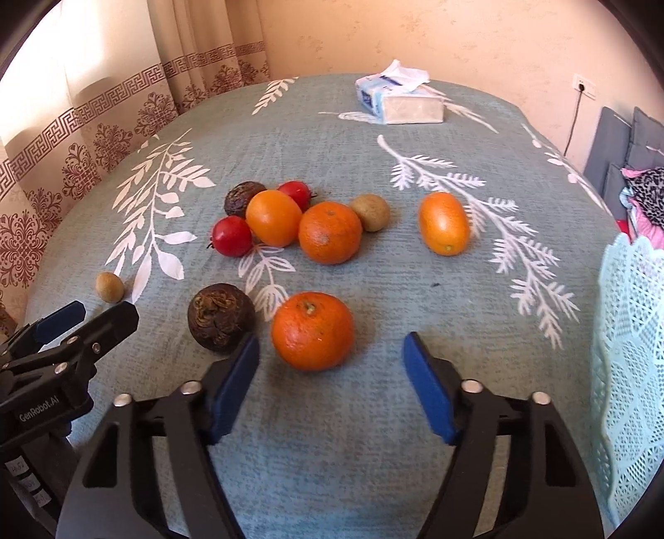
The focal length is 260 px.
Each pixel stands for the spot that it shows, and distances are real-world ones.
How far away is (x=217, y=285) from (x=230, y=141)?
263 millimetres

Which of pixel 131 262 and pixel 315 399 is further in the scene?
pixel 131 262

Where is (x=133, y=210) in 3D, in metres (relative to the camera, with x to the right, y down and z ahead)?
(-0.244, -0.078, 0.245)

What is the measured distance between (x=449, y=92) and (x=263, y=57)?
0.868 m

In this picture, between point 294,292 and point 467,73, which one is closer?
point 294,292

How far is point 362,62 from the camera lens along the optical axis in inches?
31.37

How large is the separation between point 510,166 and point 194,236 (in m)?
0.339

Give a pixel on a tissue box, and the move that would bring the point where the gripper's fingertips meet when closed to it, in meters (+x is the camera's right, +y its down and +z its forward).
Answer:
[399, 100], offset (0.088, -0.256, 0.135)

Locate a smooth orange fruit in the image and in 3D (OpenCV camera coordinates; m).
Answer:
(274, 218), at (-0.035, -0.034, 0.159)

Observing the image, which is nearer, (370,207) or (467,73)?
(370,207)

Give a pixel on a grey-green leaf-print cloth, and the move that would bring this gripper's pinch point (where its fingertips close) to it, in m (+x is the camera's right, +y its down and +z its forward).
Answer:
(374, 290), offset (0.026, -0.025, 0.020)

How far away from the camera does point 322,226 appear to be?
146 mm

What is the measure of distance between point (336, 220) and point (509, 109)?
48.9 centimetres

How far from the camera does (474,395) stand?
0.215 ft

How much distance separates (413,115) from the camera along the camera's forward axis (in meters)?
0.282

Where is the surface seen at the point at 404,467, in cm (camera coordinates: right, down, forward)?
(3.4, 8.8, 8.6)

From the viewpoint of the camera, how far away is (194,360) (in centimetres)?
12.9

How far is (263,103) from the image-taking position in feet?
1.306

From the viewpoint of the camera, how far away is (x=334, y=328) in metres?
0.108

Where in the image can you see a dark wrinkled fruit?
(220, 315)

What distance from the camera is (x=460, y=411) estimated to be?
2.53 inches

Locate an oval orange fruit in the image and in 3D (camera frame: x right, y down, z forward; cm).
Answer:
(444, 223), at (7.0, -2.9, 14.1)

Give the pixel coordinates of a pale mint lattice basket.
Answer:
(631, 332)
